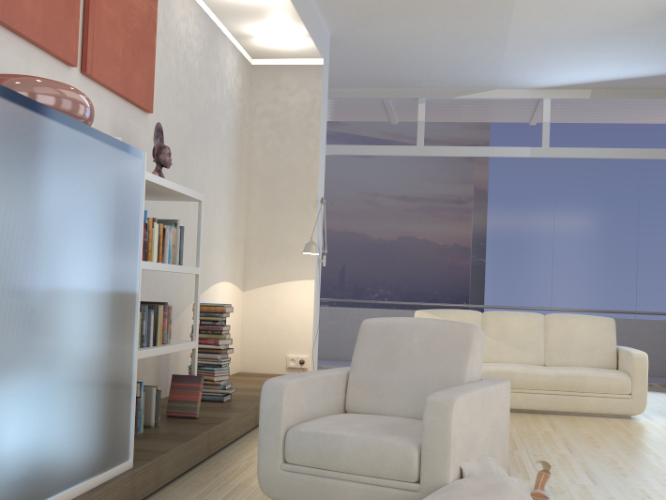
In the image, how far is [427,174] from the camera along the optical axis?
16.8 m

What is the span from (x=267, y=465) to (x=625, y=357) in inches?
182

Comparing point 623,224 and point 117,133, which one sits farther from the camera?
point 623,224

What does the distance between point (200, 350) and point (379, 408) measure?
2249 mm

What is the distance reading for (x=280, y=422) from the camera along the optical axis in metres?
3.64

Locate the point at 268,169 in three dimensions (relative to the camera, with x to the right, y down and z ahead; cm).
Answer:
(-63, -79, 815)

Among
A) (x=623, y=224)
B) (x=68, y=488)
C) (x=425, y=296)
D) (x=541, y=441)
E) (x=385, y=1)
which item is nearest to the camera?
(x=68, y=488)

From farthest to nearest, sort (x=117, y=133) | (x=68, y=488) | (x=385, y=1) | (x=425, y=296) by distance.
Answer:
(x=425, y=296), (x=385, y=1), (x=117, y=133), (x=68, y=488)

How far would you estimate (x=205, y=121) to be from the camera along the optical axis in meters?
6.80

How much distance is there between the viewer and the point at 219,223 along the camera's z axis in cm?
728

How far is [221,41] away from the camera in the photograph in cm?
719

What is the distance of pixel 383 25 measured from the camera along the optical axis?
8.15 m

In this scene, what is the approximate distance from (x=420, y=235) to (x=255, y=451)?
1206cm

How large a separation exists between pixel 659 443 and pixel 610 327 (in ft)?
6.47

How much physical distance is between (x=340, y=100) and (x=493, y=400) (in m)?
7.75

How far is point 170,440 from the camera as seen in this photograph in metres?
4.33

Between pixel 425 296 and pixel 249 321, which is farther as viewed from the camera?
pixel 425 296

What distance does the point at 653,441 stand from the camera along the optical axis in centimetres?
589

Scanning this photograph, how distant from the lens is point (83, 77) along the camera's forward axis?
459cm

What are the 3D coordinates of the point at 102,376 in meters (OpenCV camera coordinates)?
(-0.92, 0.51, 3.30)

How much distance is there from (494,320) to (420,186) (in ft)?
29.8

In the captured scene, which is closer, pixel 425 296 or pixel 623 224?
pixel 623 224

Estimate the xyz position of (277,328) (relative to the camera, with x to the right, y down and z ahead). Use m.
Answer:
(-0.54, 0.76, 8.04)
